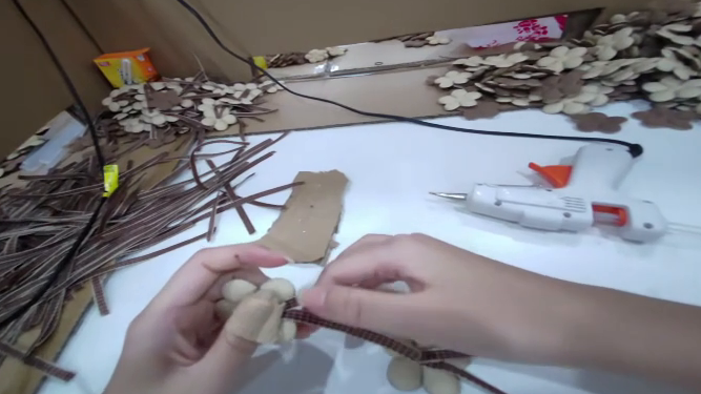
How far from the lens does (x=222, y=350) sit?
5.95 inches

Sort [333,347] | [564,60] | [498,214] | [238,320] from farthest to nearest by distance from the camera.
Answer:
[564,60]
[498,214]
[333,347]
[238,320]

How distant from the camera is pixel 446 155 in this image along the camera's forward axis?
13.24 inches

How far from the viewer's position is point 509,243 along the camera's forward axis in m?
0.253

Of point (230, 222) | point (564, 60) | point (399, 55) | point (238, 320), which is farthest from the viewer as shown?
point (399, 55)

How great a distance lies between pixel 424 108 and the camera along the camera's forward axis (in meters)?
0.403

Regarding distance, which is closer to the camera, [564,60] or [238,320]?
[238,320]

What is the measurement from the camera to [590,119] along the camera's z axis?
0.345 meters

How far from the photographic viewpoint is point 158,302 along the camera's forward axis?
14.5cm

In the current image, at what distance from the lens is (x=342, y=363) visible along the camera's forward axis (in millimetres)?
207

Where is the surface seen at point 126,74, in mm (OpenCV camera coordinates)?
(-344, -247, 449)

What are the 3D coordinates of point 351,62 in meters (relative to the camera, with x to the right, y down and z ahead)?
(0.002, -0.311, 0.544)

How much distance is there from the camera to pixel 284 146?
0.380 m

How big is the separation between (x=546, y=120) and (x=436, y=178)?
6.47 inches

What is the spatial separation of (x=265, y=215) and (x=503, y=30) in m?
0.531

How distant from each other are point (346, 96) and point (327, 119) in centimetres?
6.9

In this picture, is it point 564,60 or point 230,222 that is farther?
point 564,60

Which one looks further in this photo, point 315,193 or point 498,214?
point 315,193

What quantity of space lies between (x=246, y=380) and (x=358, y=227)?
0.144m

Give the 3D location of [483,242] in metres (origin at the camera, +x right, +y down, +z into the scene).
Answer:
(0.093, 0.041, 0.255)

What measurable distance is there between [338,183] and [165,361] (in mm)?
211

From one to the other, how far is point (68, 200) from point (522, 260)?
41.4 cm

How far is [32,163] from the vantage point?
1.315ft
